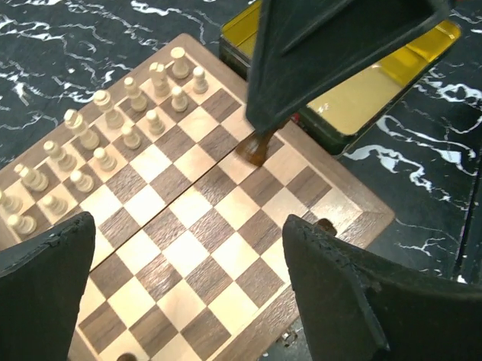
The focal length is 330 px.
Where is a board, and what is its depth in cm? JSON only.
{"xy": [188, 288], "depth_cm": 27.8}
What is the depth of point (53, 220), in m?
0.306
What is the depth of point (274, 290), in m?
0.273
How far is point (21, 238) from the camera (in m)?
0.303
